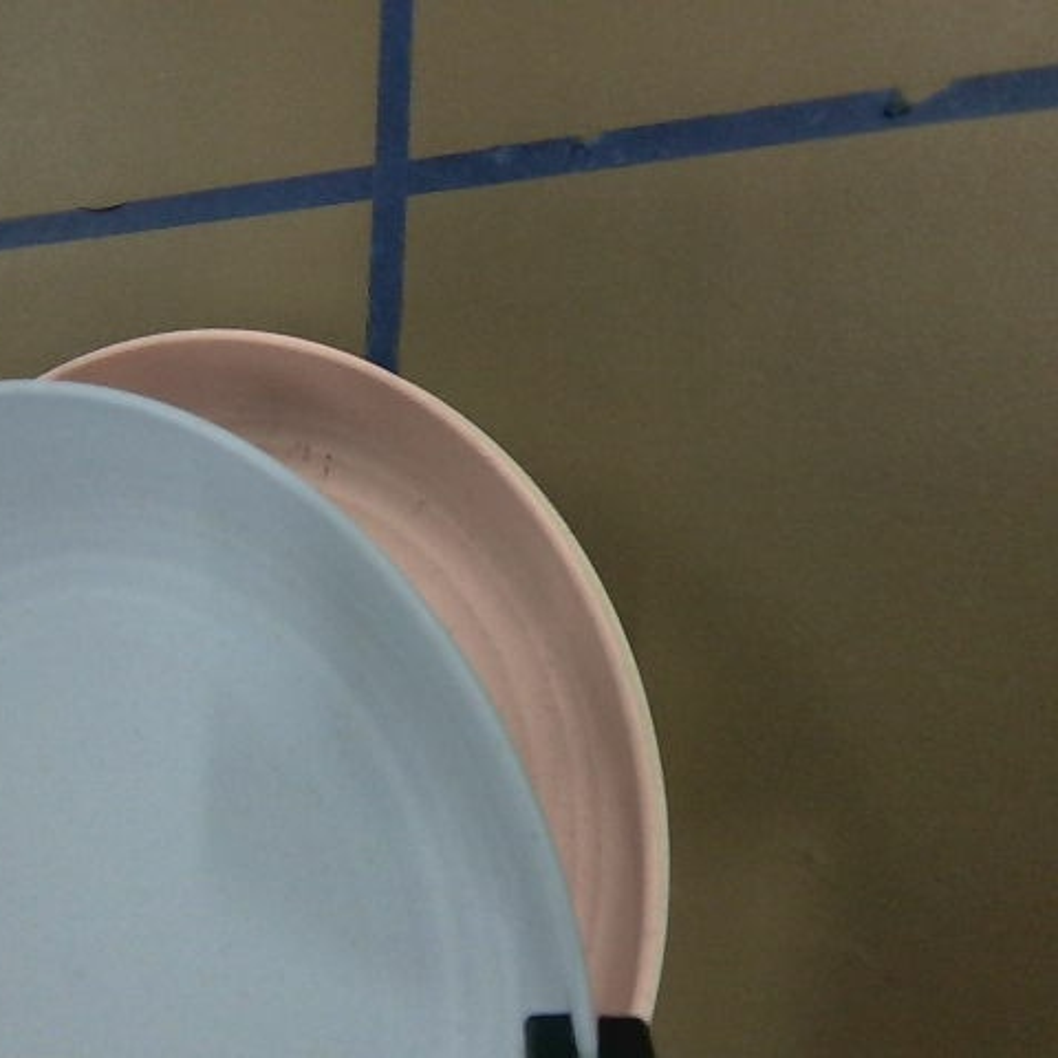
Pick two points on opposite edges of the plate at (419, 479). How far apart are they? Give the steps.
True span ≈ 15.5 cm
Edge pixels: (206, 331), (667, 863)
Apparent span = √((667 - 206)² + (863 - 331)²) = 704 px
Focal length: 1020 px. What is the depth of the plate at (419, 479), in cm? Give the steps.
Depth = focal length × true span / apparent span = 1020 × 15.5 / 704 = 22.5 cm
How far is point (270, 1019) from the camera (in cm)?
18.9
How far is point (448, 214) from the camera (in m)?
0.27
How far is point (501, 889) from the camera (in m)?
0.17
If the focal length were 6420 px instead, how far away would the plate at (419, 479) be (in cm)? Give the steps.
Depth = focal length × true span / apparent span = 6420 × 15.5 / 704 = 141.3 cm
